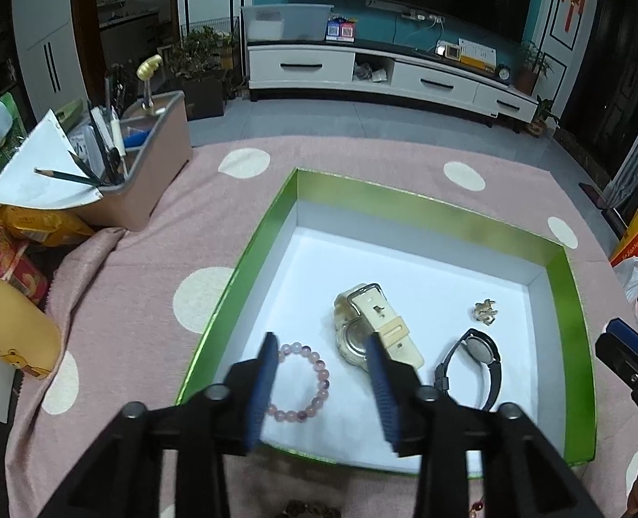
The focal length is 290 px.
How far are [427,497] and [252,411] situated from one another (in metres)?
0.05

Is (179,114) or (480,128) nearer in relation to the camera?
(179,114)

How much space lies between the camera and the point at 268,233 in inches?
8.23

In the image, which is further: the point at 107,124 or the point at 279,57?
the point at 279,57

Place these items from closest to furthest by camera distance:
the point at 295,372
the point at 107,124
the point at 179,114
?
the point at 295,372 → the point at 107,124 → the point at 179,114

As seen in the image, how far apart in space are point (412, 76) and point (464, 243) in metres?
1.64

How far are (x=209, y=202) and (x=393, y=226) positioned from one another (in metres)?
0.21

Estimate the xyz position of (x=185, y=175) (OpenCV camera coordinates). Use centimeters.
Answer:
(-17.8, -11.3, 34.2)

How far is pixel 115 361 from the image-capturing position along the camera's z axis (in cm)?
18.9

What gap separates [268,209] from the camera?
0.663ft

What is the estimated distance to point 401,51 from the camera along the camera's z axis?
1.32m

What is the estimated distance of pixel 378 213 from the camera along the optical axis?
9.82 inches

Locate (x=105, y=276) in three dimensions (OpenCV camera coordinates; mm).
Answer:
(-225, 17, 240)

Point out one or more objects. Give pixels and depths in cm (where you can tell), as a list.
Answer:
- green box (414, 198): 22.6 cm
- black watch (474, 367): 20.5 cm
- cream watch (372, 325)
- small gold brooch (486, 311): 22.6 cm
- pink bead bracelet (302, 381)

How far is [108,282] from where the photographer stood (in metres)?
0.24

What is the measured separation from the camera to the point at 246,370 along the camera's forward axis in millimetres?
90

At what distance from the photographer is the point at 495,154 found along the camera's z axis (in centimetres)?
139.8

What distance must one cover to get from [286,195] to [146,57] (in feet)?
12.01
